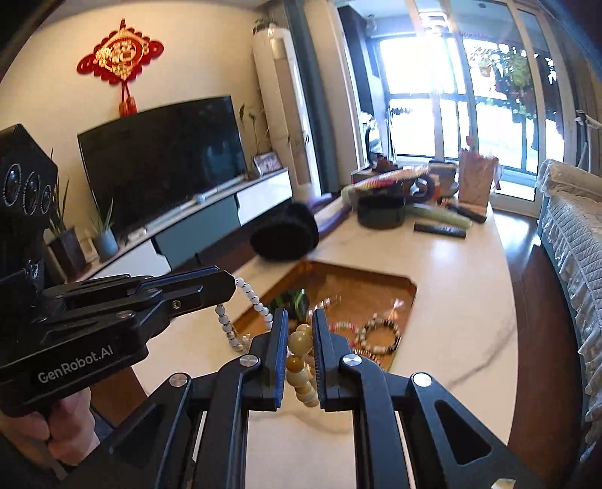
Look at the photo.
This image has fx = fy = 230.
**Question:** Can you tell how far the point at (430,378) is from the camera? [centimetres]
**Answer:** ~6.3 centimetres

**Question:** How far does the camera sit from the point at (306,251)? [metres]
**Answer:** ~0.522 metres

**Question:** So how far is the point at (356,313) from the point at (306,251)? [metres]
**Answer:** ~0.205 metres

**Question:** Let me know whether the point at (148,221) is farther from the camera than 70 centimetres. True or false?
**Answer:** true

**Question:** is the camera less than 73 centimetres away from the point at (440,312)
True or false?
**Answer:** true

